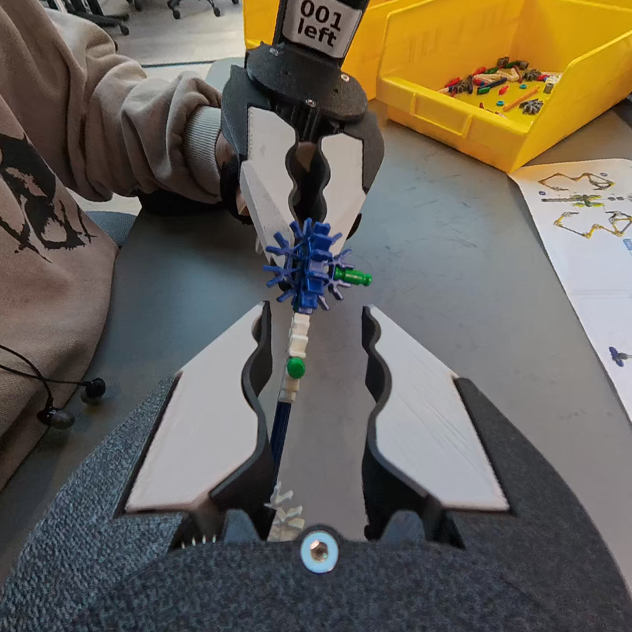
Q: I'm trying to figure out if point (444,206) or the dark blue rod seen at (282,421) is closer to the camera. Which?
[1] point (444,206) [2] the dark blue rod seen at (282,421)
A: [2] the dark blue rod seen at (282,421)
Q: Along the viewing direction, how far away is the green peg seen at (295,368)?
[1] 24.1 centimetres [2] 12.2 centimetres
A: [2] 12.2 centimetres
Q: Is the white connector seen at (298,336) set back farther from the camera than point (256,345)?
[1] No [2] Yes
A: [2] Yes
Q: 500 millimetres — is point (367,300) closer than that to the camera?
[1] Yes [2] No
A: [1] Yes
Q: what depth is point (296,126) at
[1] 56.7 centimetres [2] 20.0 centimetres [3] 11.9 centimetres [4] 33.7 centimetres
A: [2] 20.0 centimetres
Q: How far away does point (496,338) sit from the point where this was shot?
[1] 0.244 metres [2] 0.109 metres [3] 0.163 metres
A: [1] 0.244 metres
